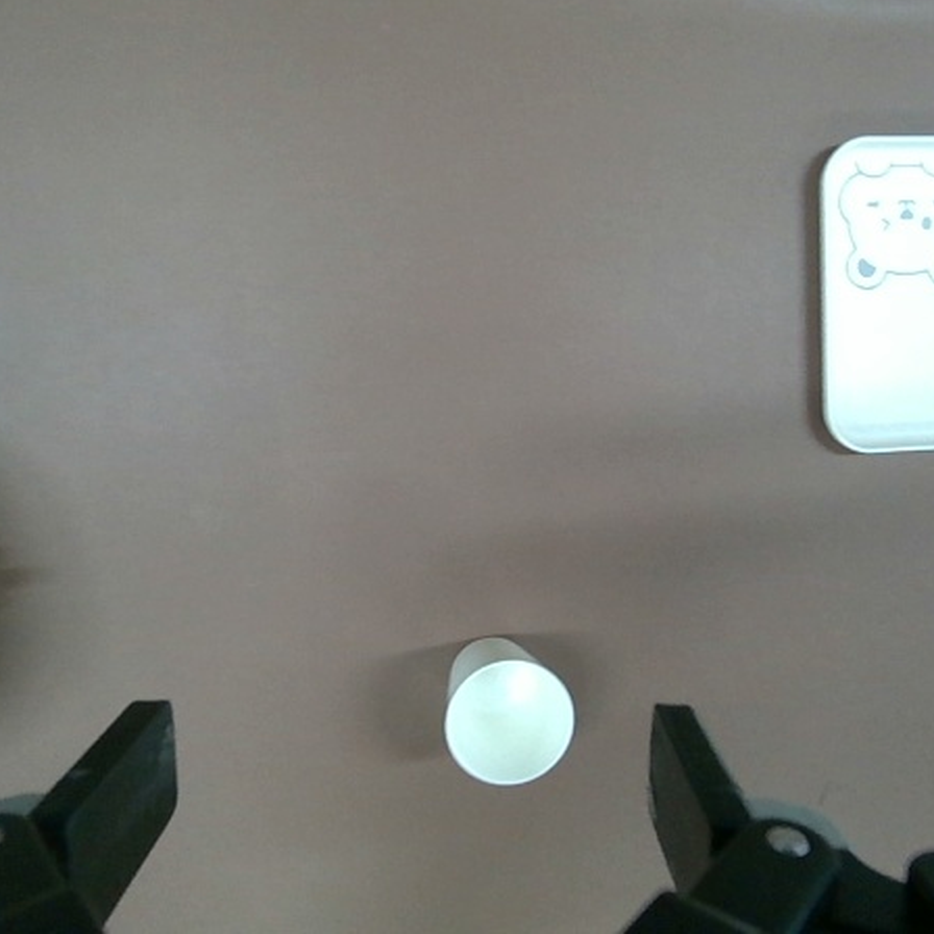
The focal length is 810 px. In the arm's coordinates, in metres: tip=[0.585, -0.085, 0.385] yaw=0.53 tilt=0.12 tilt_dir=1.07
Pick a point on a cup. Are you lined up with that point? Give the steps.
Cup: at (509, 711)
Going straight down, the gripper lands at: (392, 518)
Gap right in the picture ≈ 0.068 m
Gap up in the picture ≈ -0.110 m
Picture right, in the arm's axes = (cos(yaw), sin(yaw)) = (cos(0.53), sin(0.53)) = (0.863, 0.506)
Picture up, in the arm's axes = (-sin(yaw), cos(yaw)) = (-0.506, 0.863)
Move = gap right × picture right + gap up × picture up = 0.068 × (0.863, 0.506) + (-0.110) × (-0.506, 0.863) = (0.114, -0.061) m
Target = tip + move = (0.585, -0.085) + (0.114, -0.061) = (0.699, -0.146) m
Distance to move = √(0.114² + (-0.061)²) = 0.129 m
Lined up (within 0.02 m)? 0.129 ≥ 0.02, so no
